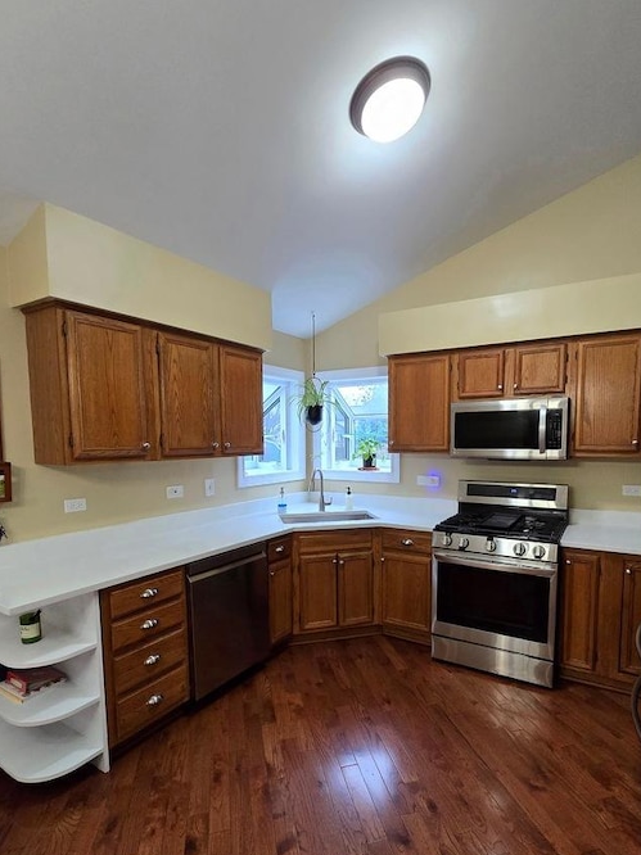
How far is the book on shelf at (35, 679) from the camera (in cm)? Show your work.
Endpoints: (3, 684), (66, 678)
Real size ≈ 29.8 cm
Size in pixels = √((66 - 3)² + (684 - 678)²) = 63 px
Focal length ≈ 440 px
Distance from the camera = focal length × real size / size in pixels = 440 × 29.8 / 63 = 208.1 cm
